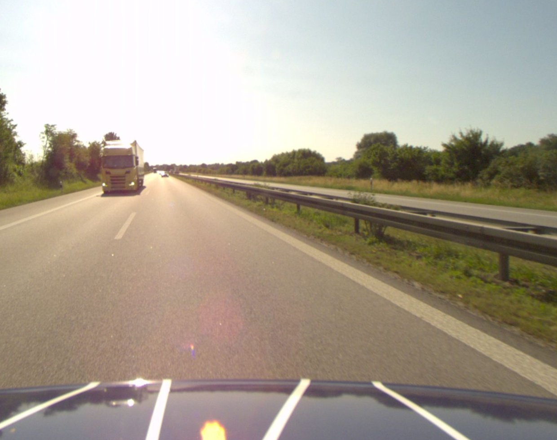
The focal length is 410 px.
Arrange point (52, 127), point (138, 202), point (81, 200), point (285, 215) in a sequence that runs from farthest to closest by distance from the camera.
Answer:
point (52, 127) > point (81, 200) > point (138, 202) > point (285, 215)

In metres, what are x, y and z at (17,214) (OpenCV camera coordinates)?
(-10.61, -0.08, 14.55)

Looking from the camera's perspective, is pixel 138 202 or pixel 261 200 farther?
pixel 138 202

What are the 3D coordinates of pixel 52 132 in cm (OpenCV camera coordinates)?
(-2355, -894, 3754)

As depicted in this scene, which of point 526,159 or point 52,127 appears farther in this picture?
point 52,127

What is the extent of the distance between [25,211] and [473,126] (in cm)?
3846

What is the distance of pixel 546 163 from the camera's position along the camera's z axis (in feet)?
105

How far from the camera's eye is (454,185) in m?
40.2

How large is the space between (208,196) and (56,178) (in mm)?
24529

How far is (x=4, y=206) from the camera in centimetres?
1714

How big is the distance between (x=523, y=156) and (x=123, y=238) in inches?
1299

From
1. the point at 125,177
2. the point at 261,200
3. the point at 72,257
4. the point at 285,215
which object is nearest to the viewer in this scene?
the point at 72,257

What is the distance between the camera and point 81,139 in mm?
61253

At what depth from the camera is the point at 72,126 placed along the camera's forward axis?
2372 inches

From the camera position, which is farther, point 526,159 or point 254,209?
point 526,159

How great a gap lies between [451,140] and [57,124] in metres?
38.9

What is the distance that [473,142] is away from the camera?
40.9 meters

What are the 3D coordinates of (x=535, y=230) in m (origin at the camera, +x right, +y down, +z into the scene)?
(6.42, 0.15, 13.28)

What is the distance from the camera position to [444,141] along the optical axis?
1647 inches

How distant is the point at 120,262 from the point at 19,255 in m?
2.40

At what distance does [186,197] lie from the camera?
2299cm

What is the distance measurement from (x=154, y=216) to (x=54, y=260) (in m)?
6.94

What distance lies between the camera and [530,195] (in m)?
29.7
